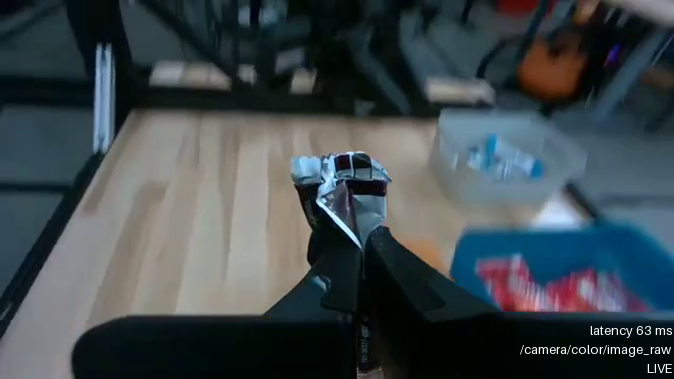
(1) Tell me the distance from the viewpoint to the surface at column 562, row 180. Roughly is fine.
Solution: 50 cm
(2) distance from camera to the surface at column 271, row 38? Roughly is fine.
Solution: 23 cm
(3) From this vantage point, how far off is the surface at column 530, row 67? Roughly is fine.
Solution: 275 cm
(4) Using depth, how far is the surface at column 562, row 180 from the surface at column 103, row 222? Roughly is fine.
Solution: 62 cm
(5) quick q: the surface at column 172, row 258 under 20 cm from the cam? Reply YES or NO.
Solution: NO
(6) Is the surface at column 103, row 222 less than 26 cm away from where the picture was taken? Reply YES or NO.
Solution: NO
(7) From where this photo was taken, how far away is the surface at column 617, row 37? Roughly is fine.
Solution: 249 cm
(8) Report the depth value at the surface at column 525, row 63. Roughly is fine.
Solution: 280 cm
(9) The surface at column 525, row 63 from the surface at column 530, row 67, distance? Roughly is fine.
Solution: 8 cm
